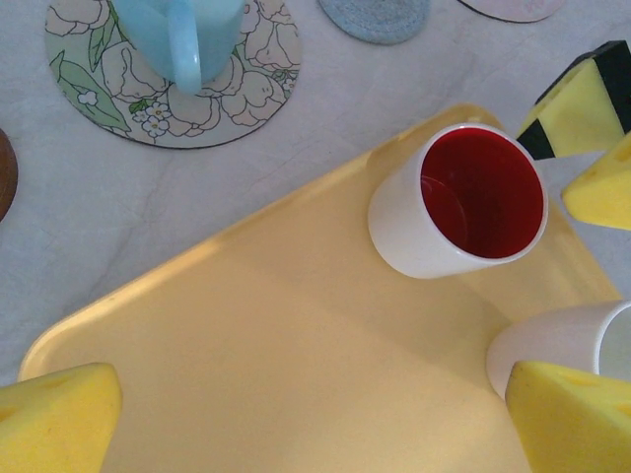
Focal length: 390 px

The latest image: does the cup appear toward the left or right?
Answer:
right
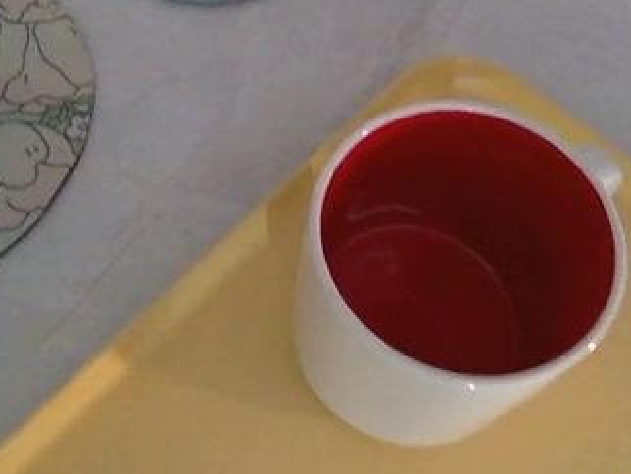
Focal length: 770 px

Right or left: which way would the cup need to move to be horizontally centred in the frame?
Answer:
left
